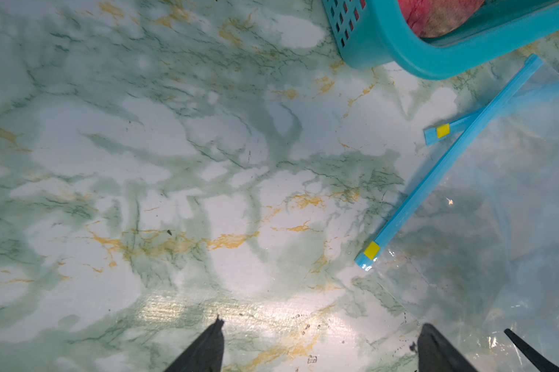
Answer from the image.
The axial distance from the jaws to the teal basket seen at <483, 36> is 88 millimeters.
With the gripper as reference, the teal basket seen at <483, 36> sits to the right.
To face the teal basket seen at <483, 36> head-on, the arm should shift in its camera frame up.
